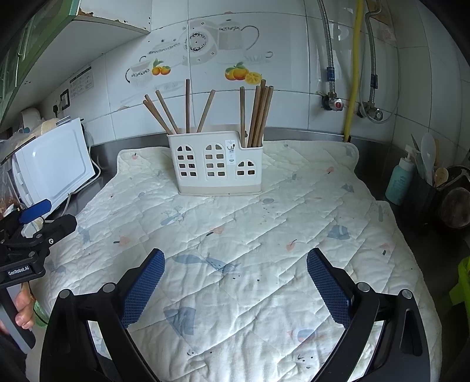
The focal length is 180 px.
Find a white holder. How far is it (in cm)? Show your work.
Pixel: (211, 163)
Edge pixels: (173, 163), (261, 157)
Apparent span = √((261 - 173)² + (163 - 157)²) = 88 px
True span ≈ 18.6 cm
Distance = focal length × true span / apparent span = 180 × 18.6 / 88 = 38.0 cm
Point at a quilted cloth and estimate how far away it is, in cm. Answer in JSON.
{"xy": [235, 308], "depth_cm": 18.9}
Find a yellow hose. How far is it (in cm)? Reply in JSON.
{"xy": [356, 83], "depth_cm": 32.6}
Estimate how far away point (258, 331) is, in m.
0.162
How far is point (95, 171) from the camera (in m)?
0.566
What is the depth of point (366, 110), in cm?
36.1
